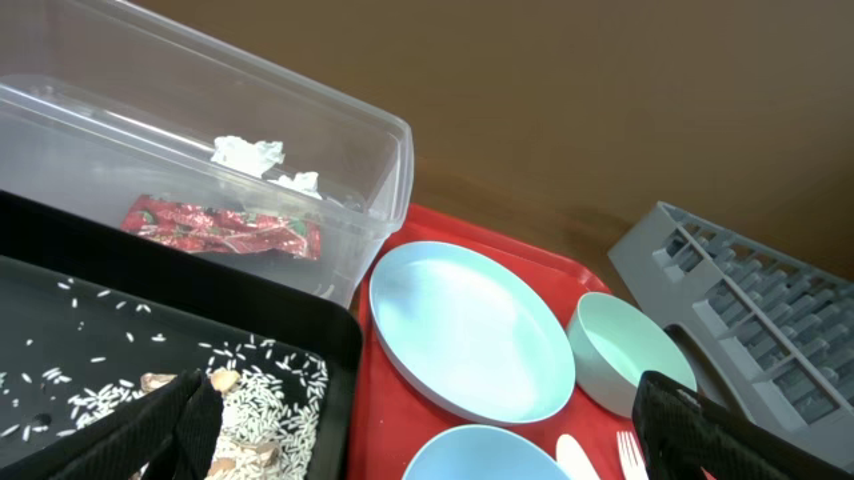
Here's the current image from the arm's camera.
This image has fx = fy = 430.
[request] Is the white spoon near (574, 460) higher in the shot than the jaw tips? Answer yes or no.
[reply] No.
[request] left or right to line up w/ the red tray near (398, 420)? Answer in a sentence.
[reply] Compared with the jaws, the red tray near (398, 420) is off to the left.
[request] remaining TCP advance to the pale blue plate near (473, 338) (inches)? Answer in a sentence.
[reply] Projected onto the approach axis, the distance from the fingertips to the pale blue plate near (473, 338) comes to 8.7 inches.
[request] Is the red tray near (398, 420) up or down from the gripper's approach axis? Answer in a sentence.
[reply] To aim directly at the red tray near (398, 420), the end effector must shift, in its own frame, down.
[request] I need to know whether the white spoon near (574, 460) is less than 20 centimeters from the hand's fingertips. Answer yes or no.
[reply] No.
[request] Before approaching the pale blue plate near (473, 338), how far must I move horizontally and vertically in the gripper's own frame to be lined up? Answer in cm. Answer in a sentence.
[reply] The sideways and vertical offset from the gripper's axis to the pale blue plate near (473, 338) is 3.9 centimeters right and 16.1 centimeters down.
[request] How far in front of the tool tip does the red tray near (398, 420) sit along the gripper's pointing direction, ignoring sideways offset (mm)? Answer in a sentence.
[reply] The gripper's remaining advance to be level with the red tray near (398, 420) is 127 millimeters.
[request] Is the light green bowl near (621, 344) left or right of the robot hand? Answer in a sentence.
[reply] To grasp the light green bowl near (621, 344), the jaws have to slide right.
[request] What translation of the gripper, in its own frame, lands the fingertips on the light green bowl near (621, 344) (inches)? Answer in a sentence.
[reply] The TCP reaches the light green bowl near (621, 344) after a tool-frame translation of 7.7 inches right, 8.3 inches down and 10.7 inches forward.
